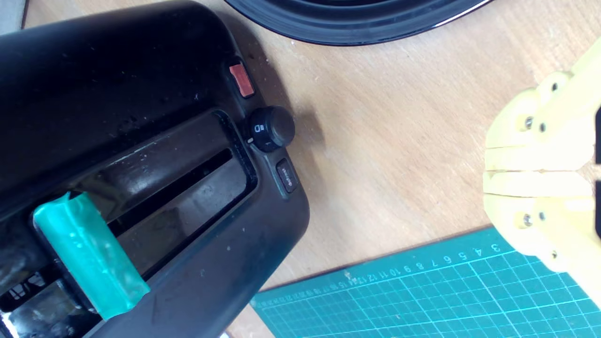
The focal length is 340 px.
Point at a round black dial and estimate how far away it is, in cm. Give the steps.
Location: (271, 128)
Edge pixels: (249, 134), (294, 123)
Size in pixels = sqrt((294 - 249)^2 + (134 - 123)^2) = 46 px
Actual size: about 4.1 cm
Distance from the camera = focal length * actual size / size in pixels = 340 * 4.1 / 46 = 30.3 cm
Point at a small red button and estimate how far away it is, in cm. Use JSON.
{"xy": [241, 80], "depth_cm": 29.4}
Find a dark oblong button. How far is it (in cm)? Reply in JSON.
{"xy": [286, 176], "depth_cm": 31.5}
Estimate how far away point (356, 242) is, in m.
0.375
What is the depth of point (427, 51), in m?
0.249
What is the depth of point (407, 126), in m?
0.283
